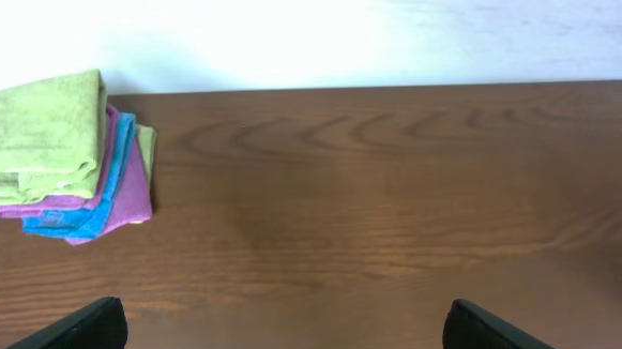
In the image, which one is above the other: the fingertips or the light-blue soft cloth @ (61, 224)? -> the light-blue soft cloth @ (61, 224)
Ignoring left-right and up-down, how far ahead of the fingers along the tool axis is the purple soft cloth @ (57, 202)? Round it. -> approximately 27 centimeters
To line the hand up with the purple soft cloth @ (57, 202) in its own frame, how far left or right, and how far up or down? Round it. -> 25 centimeters left; 11 centimeters down
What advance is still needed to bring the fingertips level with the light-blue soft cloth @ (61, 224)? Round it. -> approximately 28 centimeters
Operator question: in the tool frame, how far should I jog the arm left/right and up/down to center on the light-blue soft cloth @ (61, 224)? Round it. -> 26 centimeters left; 14 centimeters down
